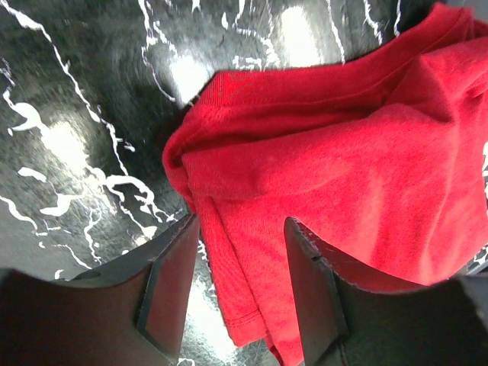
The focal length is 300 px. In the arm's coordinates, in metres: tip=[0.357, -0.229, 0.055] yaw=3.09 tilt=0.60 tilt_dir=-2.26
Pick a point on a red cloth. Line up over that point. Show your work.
Red cloth: pixel (363, 149)
Where the gripper would land: (225, 204)
Offset right in the picture ~ 0.073 m
Offset up in the picture ~ 0.032 m
Picture right, in the arm's axes = (cos(yaw), sin(yaw)) = (cos(3.09), sin(3.09)) = (-0.999, 0.052)
Picture up, in the arm's axes = (-sin(yaw), cos(yaw)) = (-0.052, -0.999)
Move = offset right * picture right + offset up * picture up = 0.073 * (-0.999, 0.052) + 0.032 * (-0.052, -0.999) = (-0.075, -0.028) m
Goal = tip + move = (0.357, -0.229) + (-0.075, -0.028) = (0.282, -0.257) m
Distance to move = sqrt((-0.075)**2 + (-0.028)**2) = 0.080 m
Already lined up (within 0.02 m)? 0.080 >= 0.02, so no
